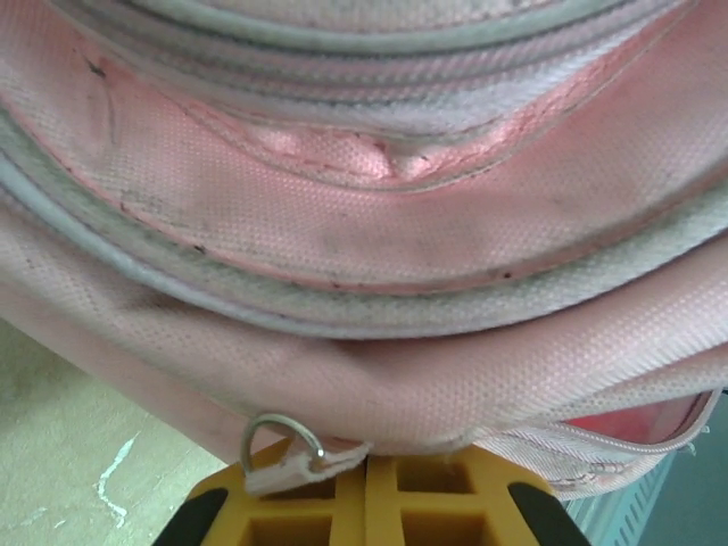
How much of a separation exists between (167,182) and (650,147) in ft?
0.228

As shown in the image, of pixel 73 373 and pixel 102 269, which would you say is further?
pixel 73 373

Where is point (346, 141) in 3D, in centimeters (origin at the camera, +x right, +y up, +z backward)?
(-0.2, 2.0, -6.9)

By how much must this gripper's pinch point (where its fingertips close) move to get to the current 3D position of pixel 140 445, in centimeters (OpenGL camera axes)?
(-8.4, -2.9, -7.1)

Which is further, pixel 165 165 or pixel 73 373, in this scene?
pixel 73 373

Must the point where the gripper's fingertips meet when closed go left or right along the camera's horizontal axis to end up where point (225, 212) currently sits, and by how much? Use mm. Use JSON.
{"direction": "left", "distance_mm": 22}

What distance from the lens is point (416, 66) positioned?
0.061 m

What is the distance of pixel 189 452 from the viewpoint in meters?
0.173

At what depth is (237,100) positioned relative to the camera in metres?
0.066

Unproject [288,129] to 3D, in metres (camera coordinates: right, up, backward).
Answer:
(-0.011, 0.022, -0.069)

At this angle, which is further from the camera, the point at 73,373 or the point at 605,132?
the point at 73,373

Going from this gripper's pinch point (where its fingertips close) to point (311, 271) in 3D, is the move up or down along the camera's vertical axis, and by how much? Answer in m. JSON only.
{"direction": "up", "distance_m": 0.035}

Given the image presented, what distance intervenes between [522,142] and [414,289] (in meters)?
0.030

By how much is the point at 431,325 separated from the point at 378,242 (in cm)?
1.5

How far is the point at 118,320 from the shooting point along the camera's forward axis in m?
0.065

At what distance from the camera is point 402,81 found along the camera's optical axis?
0.206ft

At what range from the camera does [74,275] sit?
65 mm

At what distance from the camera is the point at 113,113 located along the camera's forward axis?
6.6 centimetres

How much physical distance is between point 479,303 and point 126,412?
0.151m

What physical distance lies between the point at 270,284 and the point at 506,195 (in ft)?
0.126

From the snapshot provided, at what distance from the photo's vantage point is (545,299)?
6.2cm

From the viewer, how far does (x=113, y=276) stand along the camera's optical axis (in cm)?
6.6

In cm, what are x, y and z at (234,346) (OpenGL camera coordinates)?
(-1.9, -1.1, -6.6)

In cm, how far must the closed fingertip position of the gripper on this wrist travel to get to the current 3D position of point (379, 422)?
3.2
